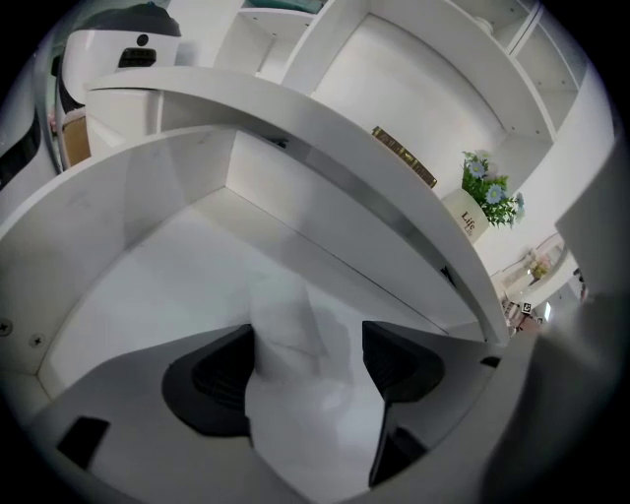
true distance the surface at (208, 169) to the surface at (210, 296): 5.3 inches
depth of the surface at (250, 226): 6.4 inches
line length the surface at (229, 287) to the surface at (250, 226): 3.0 inches
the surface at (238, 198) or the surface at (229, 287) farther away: The surface at (238, 198)
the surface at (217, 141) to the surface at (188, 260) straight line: 4.8 inches
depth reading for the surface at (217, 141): 4.5 inches
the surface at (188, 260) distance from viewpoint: 4.4 inches
